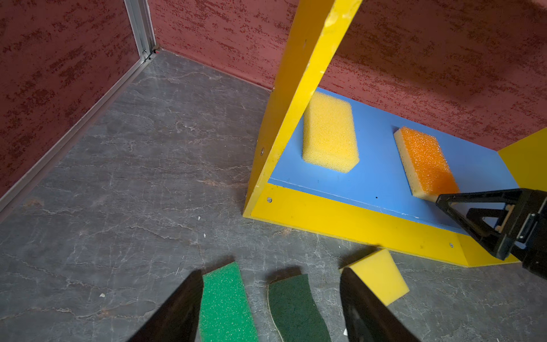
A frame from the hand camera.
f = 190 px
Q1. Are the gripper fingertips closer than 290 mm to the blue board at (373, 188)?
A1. Yes

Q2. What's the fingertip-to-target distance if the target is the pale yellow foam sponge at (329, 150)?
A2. Roughly 182 mm

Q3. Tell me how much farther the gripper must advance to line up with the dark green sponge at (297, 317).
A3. Roughly 92 mm

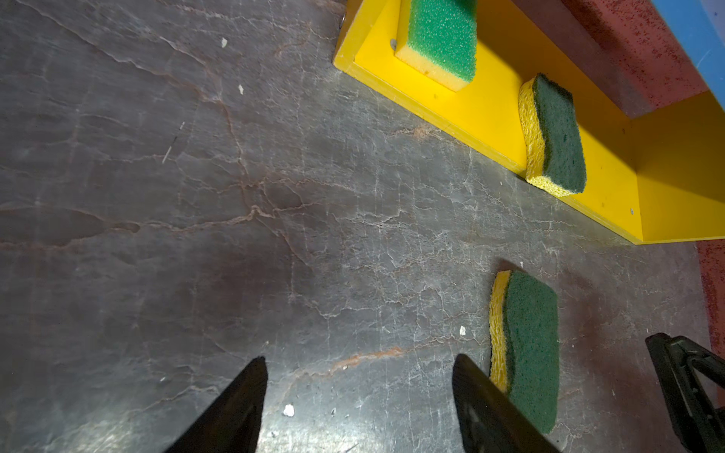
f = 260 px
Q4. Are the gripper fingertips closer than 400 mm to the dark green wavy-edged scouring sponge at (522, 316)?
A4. Yes

